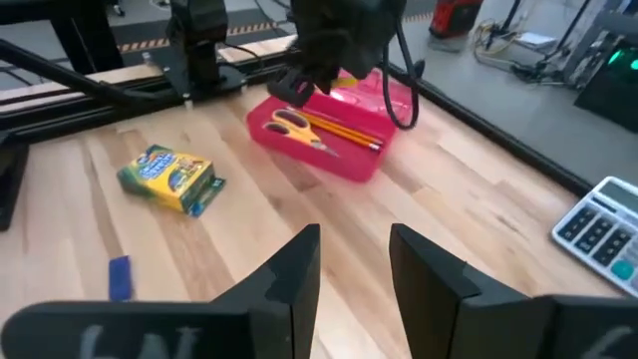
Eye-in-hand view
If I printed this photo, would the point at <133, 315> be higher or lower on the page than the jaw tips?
Lower
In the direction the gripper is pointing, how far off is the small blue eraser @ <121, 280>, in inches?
About 7.0in
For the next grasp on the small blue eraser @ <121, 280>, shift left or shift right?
Left
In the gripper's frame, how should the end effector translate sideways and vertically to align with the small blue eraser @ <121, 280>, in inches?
Left: 8.8in, down: 6.4in
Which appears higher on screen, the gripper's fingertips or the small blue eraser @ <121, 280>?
The gripper's fingertips
